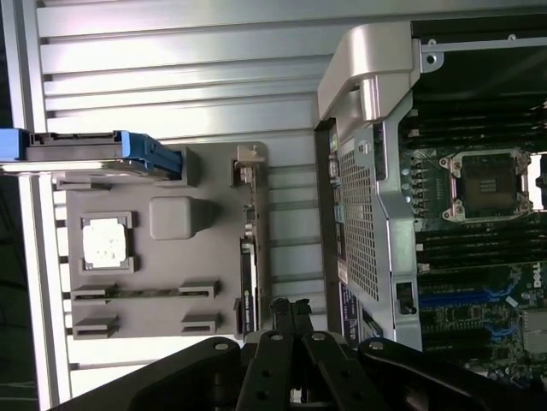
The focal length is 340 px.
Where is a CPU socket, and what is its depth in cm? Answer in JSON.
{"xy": [489, 181], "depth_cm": 35.2}
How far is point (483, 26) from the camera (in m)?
0.20
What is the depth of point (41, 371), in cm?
37.3
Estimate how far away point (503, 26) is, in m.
0.20
